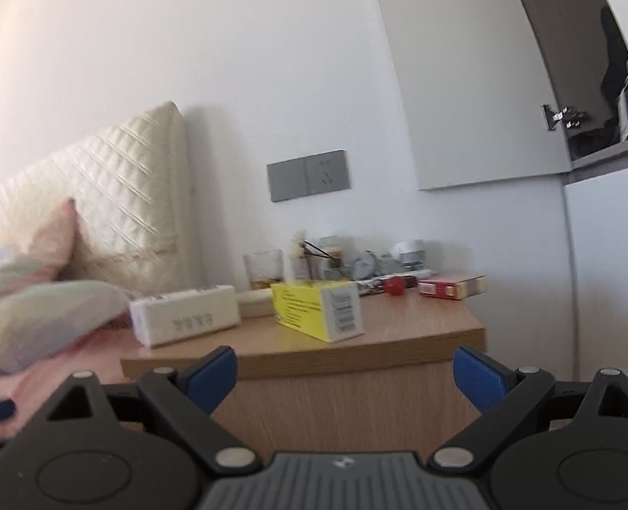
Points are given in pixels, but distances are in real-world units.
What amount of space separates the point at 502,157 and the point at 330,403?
612 mm

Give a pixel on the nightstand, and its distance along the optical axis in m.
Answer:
(390,340), 0.318 m

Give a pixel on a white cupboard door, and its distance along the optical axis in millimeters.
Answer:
(485, 101), 679 millimeters

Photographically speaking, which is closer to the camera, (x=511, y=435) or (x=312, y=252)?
(x=511, y=435)

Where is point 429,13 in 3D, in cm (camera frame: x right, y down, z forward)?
(24.9, -55.1, 68.7)

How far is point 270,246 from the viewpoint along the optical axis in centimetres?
82.0

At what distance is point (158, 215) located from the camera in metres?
0.739

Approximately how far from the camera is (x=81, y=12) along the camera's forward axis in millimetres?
916

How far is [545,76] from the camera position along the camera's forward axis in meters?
0.636

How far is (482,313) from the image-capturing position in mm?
731

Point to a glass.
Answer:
[264,269]

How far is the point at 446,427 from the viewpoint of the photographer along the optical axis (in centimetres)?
31.4

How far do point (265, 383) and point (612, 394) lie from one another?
0.327 metres

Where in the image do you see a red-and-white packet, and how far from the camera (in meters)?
(450, 286), 0.435 meters

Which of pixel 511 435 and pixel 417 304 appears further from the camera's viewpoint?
pixel 417 304

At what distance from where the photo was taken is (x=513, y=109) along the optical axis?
26.17 inches

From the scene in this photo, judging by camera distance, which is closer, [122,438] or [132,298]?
[122,438]

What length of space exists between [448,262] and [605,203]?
348 millimetres

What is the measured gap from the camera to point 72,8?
0.924 metres

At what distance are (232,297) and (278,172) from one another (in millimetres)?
390

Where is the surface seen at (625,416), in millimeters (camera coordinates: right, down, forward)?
(73, 38, 59)
